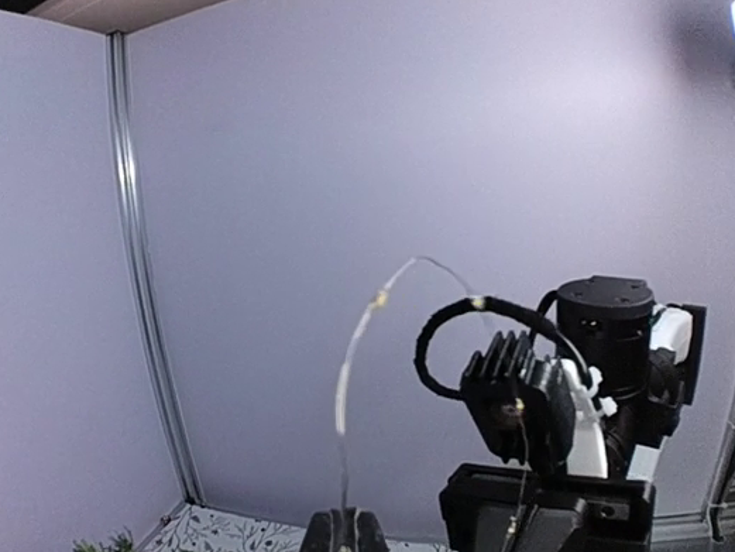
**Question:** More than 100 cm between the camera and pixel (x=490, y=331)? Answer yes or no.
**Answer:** no

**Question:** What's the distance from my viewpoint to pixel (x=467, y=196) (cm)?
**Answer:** 66.0 cm

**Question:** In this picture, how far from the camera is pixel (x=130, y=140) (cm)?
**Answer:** 78.3 cm

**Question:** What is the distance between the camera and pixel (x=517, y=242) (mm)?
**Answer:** 653 mm

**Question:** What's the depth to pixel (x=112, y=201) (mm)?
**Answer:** 770 mm

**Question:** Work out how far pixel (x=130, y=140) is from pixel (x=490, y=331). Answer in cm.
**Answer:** 70.0 cm

